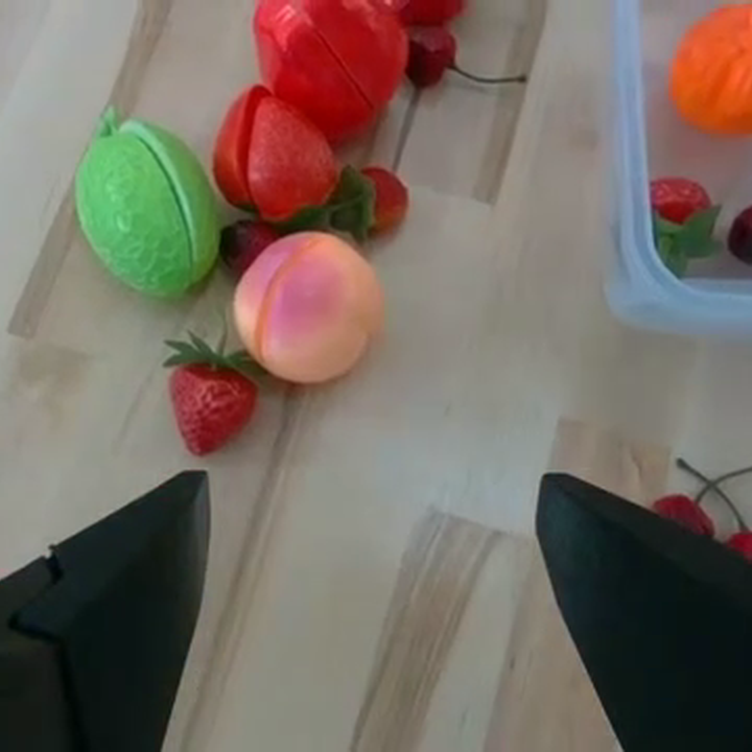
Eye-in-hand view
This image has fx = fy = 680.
> If the peach-pink ball were pulled directly toward the green fruit at (149, 218), would it move to the left or right in the image?
Left.
> Hauling the little red strawberry at (389, 189) over to the green fruit at (149, 218), which side of the little red strawberry at (389, 189) is the trailing side, left or right?
Right.
